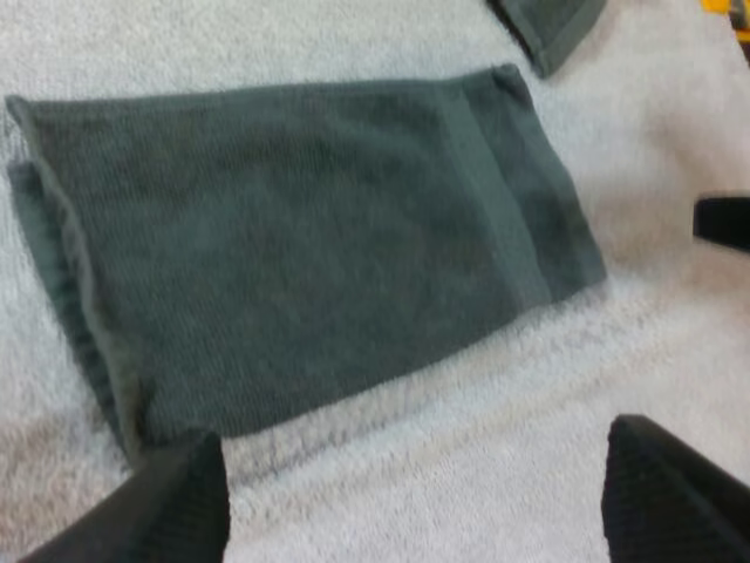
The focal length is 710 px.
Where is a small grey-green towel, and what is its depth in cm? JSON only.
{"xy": [264, 252], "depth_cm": 31.7}
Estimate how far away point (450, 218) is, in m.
0.38
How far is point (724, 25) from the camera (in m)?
0.60
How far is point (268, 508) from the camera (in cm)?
28.8
